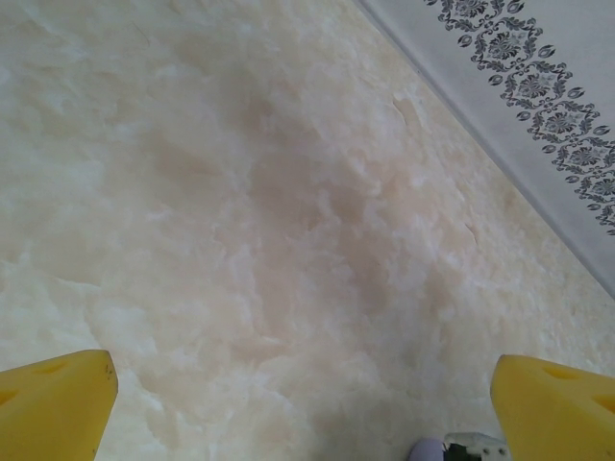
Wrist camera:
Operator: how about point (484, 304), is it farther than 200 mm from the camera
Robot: Yes.
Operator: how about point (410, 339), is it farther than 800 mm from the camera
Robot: No.
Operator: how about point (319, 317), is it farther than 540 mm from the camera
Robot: No.
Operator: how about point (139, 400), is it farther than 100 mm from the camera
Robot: Yes.
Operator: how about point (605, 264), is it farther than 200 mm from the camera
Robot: Yes.
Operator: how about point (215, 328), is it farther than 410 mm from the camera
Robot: No.
